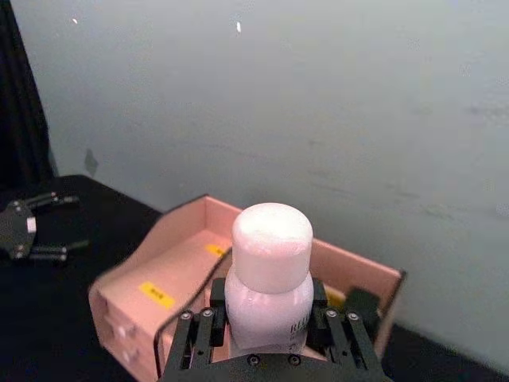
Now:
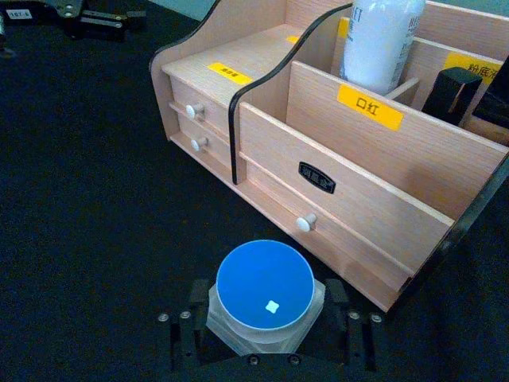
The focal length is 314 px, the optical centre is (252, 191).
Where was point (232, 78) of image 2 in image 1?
[159, 300]
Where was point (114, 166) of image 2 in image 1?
out of view
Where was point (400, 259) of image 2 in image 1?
out of view
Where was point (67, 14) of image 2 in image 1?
[18, 255]
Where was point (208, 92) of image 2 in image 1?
[138, 320]
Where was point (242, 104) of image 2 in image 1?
[164, 337]
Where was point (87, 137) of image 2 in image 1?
[17, 350]
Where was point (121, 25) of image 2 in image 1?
[66, 256]
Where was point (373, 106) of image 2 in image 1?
hidden
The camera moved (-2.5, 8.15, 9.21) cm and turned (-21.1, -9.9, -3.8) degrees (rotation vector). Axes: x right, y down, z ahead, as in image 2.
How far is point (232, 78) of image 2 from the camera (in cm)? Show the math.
Same point in image 1: (159, 300)
Lens distortion: small
With the camera's turn undone = (159, 300) rotated by (21.1, 9.9, 3.8) degrees = (217, 174)
Disparity in y = 174 - 78 = 96 px
Pixels from centre = 174 - 191 = -17 px
Depth = (focal length · move down - pixels from centre · move ahead) / disparity = (314 · 8.15 - (-17) · 9.21) / 96 = (2559.1 - (-156.57)) / 96 = 2715.67 / 96 = 28.3 cm
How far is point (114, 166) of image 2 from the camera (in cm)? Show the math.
Same point in image 1: out of view, so can't triangulate
Estimated depth ≈ 32.1 cm
